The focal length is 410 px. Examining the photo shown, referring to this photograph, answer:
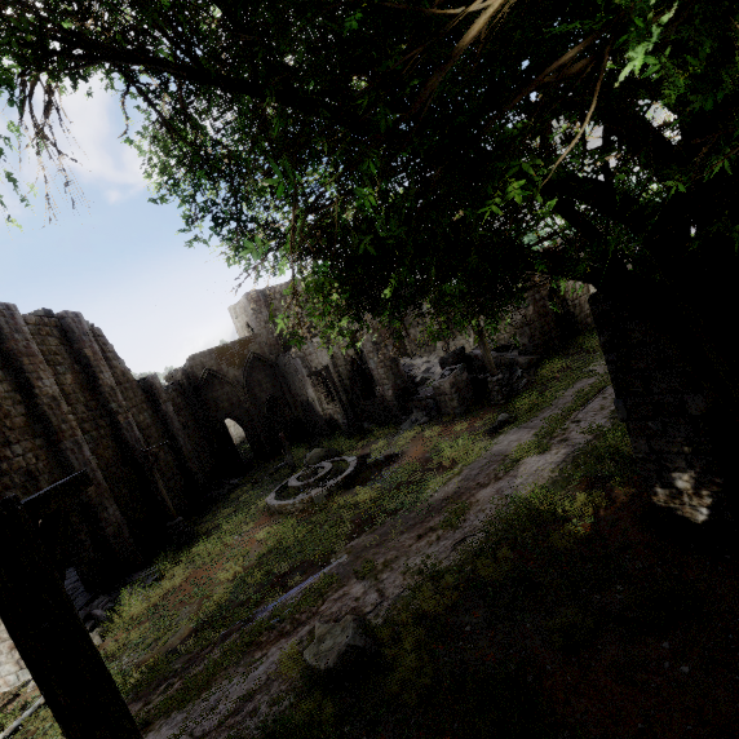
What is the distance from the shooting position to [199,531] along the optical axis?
19018mm

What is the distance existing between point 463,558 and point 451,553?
1.25 feet

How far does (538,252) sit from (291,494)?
14.6m

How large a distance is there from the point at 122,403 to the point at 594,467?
21.8 metres

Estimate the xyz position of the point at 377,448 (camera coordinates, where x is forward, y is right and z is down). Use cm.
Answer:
(1974, 42, 383)

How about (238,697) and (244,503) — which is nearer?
(238,697)

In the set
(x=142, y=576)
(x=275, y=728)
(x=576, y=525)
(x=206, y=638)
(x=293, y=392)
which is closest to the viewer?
(x=275, y=728)

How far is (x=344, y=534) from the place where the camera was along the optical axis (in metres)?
12.4

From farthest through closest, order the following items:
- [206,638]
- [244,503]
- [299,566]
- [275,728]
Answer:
[244,503] > [299,566] > [206,638] > [275,728]

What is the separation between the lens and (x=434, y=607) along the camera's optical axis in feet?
26.3

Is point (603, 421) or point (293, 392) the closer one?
point (603, 421)

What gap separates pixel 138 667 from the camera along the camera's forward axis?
10049 millimetres

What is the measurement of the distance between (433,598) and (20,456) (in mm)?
15493

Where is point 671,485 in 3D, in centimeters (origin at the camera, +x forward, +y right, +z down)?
(733, 538, 207)

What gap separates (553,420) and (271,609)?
10.6 meters

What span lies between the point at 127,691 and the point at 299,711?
5.20 metres

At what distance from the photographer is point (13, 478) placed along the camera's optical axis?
1432cm

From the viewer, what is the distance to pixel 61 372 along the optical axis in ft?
61.5

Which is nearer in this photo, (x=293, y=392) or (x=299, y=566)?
(x=299, y=566)

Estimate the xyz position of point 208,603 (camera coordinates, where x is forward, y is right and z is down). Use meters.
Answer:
(11.72, -4.60, 6.73)

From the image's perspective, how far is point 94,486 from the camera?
17.3 metres

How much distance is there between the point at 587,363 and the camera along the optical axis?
763 inches

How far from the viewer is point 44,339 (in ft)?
60.9
